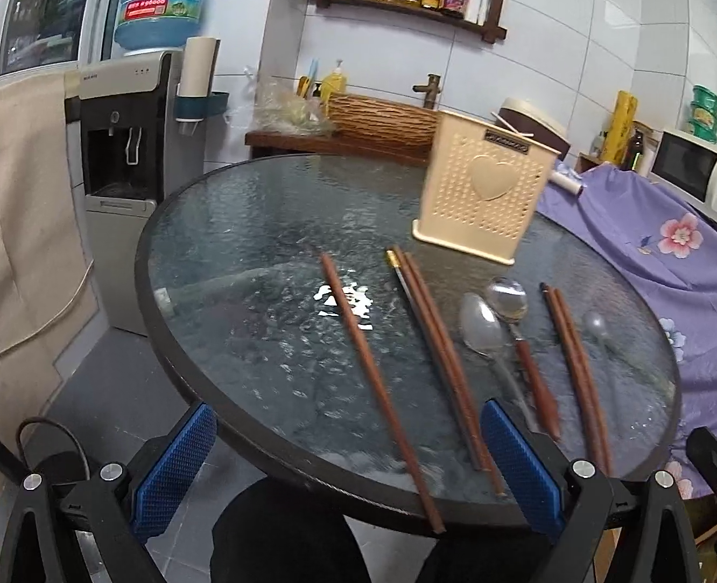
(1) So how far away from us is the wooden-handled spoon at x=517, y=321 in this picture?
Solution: approximately 28.4 cm
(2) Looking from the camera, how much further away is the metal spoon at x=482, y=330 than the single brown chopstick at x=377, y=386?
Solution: approximately 4.6 cm
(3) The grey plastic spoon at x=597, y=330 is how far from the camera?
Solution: approximately 28.5 cm
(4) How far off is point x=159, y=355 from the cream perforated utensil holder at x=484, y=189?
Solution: approximately 34.8 cm
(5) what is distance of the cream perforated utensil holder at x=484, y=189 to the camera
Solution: approximately 33.9 cm
